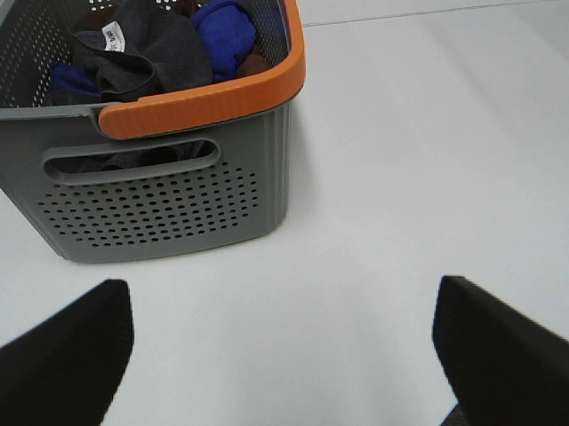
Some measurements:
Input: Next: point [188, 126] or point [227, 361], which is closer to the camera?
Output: point [188, 126]
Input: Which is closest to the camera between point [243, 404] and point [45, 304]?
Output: point [243, 404]
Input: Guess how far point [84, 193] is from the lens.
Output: 334mm
